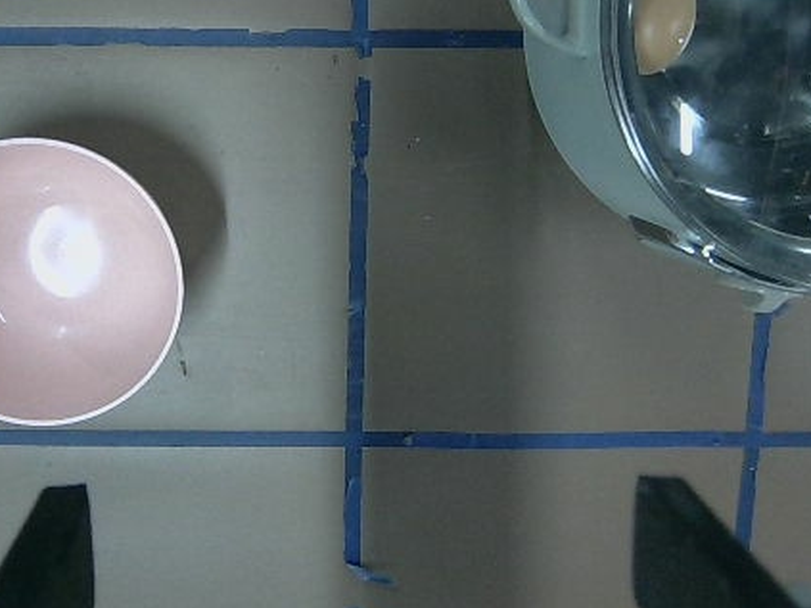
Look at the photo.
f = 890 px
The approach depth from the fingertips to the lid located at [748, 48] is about 12.6 inches.
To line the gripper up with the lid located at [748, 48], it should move 8.9 inches to the right and 3.7 inches up.
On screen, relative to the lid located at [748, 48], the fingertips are lower.
